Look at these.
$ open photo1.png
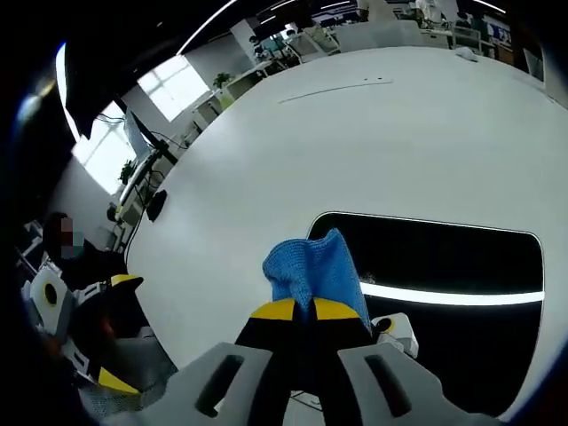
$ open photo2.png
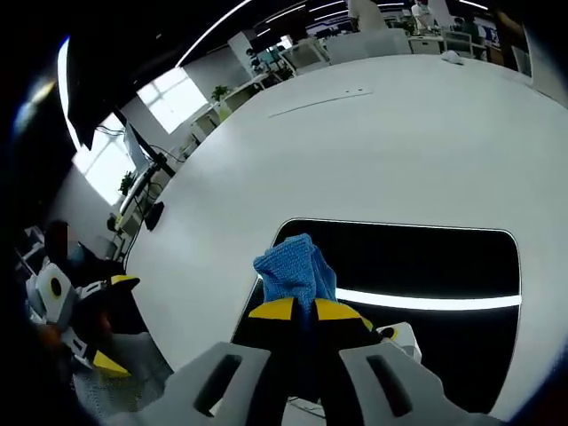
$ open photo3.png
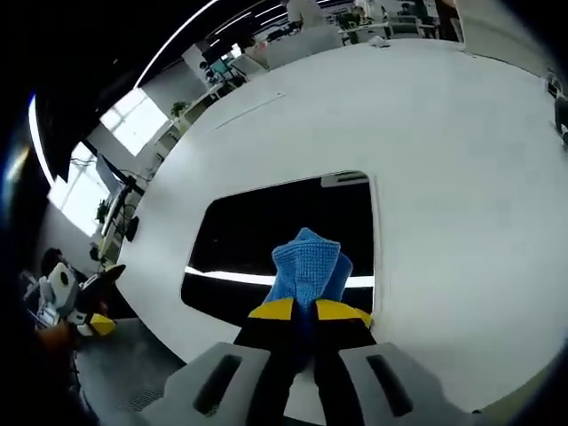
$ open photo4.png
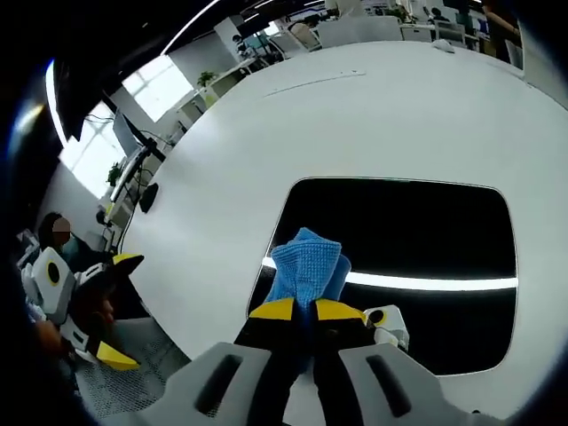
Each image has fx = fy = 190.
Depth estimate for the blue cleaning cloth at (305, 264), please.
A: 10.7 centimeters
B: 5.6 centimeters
A

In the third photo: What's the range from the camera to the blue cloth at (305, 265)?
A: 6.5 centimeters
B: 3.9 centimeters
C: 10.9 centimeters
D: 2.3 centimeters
C

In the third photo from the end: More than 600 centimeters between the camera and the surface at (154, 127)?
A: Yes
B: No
B

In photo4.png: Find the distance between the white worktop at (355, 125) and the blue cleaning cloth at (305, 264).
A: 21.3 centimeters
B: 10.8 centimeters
A

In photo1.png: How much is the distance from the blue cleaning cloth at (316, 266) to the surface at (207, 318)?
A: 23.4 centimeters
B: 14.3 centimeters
B

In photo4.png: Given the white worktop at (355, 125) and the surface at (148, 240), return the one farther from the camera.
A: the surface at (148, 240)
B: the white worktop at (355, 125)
A

